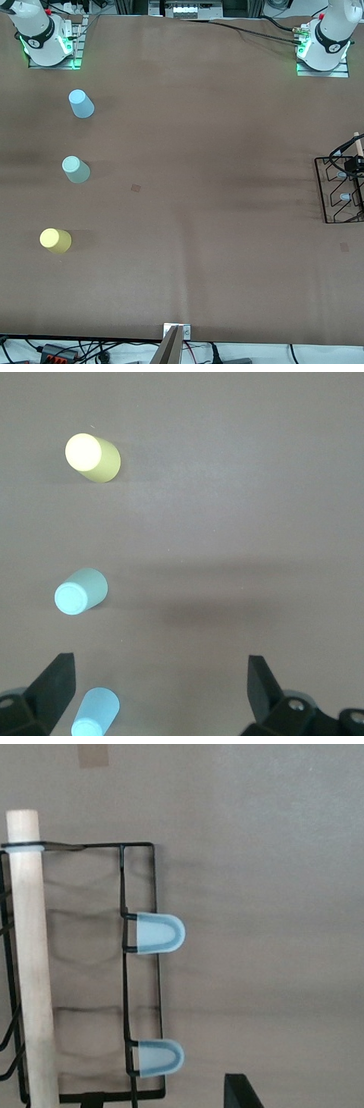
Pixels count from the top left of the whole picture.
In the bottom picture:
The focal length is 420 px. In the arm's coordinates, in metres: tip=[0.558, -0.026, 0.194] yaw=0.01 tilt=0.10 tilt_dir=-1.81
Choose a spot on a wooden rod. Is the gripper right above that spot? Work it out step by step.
Wooden rod: pixel (34, 996)
Going straight down, the gripper lands at: (122, 952)
Error right in the picture ≈ -0.033 m
Error up in the picture ≈ 0.024 m, after correcting for the viewing angle (in raw pixels, the point is below the landing spot)
Picture right, in the arm's axes = (cos(yaw), sin(yaw)) = (cos(0.01), sin(0.01)) = (1.000, 0.010)
Picture up, in the arm's axes = (-sin(yaw), cos(yaw)) = (-0.010, 1.000)
Move = error right × picture right + error up × picture up = -0.033 × (1.000, 0.010) + 0.024 × (-0.010, 1.000) = (-0.033, 0.024) m
Target = tip + move = (0.558, -0.026) + (-0.033, 0.024) = (0.525, -0.002) m
Distance to move = √((-0.033)² + 0.024²) = 0.041 m
Lined up (within 0.02 m)? 0.041 ≥ 0.02, so no
